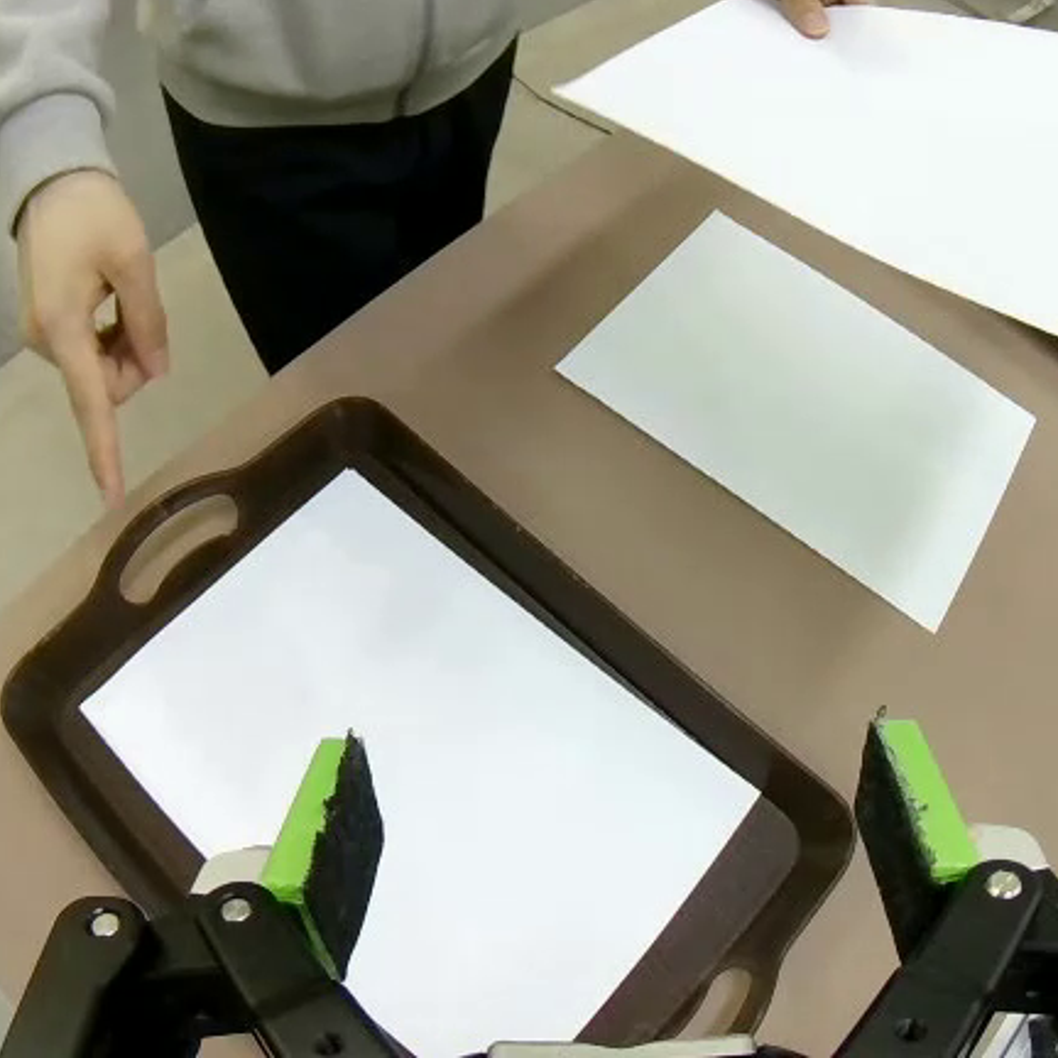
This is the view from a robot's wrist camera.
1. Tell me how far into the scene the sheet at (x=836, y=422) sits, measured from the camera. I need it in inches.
22.9 inches
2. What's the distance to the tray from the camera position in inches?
17.0 inches
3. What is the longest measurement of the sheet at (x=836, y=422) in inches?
11.6 inches
